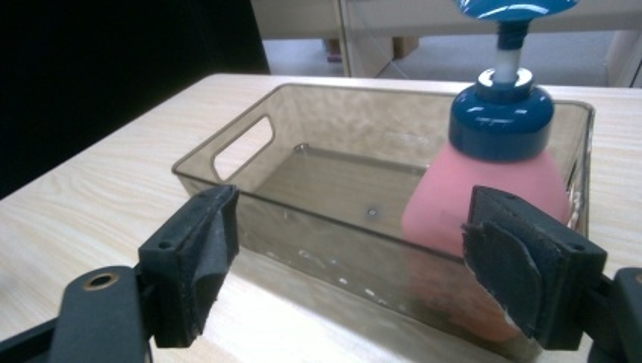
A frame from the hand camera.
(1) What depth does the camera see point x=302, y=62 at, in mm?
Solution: about 2543 millimeters
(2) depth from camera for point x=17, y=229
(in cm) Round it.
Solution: about 37 centimeters
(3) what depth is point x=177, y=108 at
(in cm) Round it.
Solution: about 56 centimeters
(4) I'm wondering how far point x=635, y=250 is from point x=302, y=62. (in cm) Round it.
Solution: about 255 centimeters
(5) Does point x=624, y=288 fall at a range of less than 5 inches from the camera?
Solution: yes
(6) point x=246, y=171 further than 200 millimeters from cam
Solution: yes
